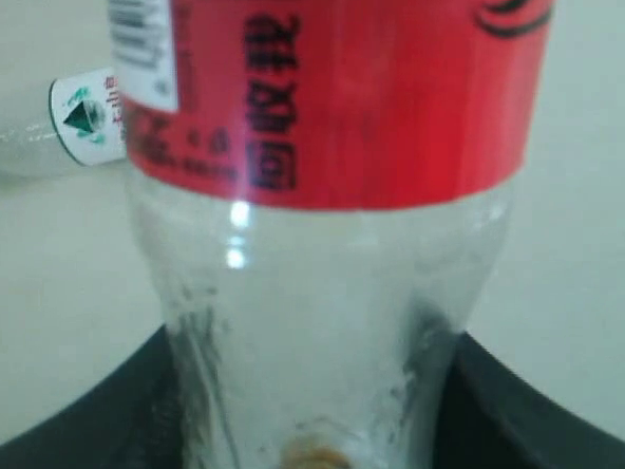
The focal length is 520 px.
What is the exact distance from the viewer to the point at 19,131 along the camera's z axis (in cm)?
36.2

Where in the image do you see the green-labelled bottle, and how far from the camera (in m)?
[75,122], 0.329 m

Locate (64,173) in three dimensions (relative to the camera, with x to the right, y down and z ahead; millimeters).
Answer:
(-184, -45, 387)

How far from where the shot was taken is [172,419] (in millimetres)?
91

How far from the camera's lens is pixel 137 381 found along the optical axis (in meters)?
0.084

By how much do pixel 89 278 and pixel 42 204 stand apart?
7.3 centimetres

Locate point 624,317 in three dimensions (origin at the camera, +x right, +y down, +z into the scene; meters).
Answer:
(0.174, 0.046, 0.297)

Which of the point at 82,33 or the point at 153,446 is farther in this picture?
the point at 82,33

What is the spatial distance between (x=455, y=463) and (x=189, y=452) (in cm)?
4.9

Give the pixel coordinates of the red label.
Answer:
(365, 111)

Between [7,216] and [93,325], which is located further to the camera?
[7,216]

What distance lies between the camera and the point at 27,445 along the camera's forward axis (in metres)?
0.067

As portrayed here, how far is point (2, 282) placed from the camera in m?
0.367

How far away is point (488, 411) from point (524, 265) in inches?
10.10

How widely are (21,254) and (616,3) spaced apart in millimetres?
453

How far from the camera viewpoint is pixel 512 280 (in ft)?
1.027

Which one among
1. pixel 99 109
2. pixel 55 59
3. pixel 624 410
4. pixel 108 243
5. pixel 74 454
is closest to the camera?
pixel 74 454

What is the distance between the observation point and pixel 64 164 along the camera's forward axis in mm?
366

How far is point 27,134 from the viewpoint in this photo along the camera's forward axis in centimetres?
36.1
